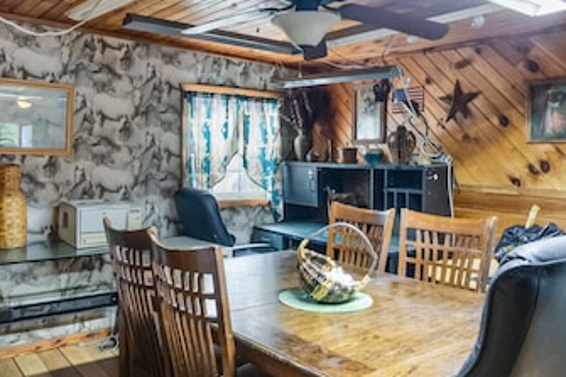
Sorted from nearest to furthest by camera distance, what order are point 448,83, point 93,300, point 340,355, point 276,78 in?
point 340,355, point 93,300, point 448,83, point 276,78

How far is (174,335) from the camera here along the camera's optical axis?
1857 mm

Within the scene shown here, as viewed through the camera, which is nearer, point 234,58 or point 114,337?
point 114,337

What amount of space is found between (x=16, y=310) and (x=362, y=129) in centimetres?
309

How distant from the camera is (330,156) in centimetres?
501

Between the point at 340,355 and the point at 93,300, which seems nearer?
the point at 340,355

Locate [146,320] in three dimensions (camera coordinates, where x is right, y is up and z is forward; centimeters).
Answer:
(-55, -52, 212)

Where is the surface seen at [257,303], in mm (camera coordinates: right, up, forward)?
(-104, -448, 2108)

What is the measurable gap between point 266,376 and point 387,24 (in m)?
1.52

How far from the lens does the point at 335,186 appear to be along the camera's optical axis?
4.81 m

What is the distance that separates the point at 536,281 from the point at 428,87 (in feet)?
10.4

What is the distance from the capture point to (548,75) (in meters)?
3.45

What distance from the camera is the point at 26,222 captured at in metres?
3.32

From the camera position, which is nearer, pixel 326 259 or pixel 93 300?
pixel 326 259

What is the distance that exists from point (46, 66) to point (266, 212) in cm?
227

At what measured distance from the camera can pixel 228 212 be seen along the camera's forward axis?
457 centimetres

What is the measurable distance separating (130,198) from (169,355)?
2.16 meters

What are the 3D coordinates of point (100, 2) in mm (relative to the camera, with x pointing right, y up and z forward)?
(-962, 980, 2641)

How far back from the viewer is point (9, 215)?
318 centimetres

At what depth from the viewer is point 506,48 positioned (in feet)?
11.9

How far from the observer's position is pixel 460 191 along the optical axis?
3.94m

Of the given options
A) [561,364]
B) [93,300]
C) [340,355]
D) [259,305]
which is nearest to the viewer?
[561,364]

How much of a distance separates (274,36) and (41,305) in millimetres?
2465
